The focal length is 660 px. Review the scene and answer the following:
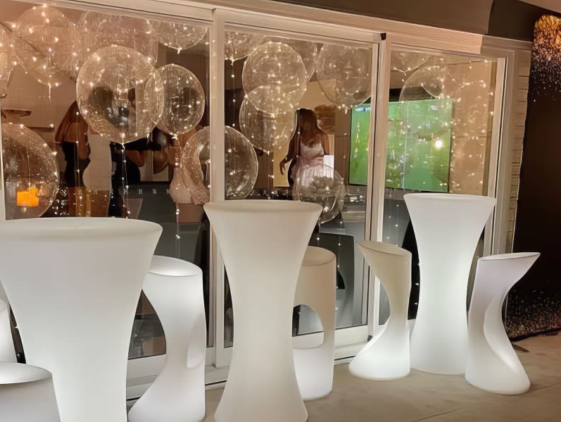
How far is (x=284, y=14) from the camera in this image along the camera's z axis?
332cm

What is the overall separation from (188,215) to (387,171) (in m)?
1.27

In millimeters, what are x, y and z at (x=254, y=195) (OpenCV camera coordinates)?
(-136, -80, 3527)

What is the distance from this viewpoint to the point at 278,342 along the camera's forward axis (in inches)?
106

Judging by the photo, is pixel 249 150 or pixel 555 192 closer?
pixel 249 150

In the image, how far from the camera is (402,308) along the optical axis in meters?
3.35

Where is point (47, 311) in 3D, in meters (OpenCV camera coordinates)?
(-0.62, 0.27, 1.79)

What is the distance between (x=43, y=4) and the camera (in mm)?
2884

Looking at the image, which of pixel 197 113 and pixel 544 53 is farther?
pixel 544 53

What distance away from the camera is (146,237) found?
1839 millimetres

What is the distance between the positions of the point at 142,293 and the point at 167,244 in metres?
0.27

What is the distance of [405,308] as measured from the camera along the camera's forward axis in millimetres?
3356

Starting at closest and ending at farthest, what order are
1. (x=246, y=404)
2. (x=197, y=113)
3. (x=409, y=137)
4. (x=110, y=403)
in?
1. (x=110, y=403)
2. (x=246, y=404)
3. (x=197, y=113)
4. (x=409, y=137)

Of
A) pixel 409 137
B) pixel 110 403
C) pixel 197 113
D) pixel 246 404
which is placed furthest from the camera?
pixel 409 137

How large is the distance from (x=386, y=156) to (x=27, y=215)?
6.47ft

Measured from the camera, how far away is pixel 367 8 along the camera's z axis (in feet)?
11.6

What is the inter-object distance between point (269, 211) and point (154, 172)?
0.90 meters

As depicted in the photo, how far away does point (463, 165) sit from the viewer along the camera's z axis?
166 inches

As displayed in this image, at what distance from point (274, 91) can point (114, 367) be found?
6.49ft

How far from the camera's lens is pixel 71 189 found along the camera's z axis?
3014mm

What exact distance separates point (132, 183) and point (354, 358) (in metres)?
1.46

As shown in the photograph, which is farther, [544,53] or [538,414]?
[544,53]

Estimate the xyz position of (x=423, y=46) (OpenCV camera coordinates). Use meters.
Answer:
(0.83, -0.95, 3.85)
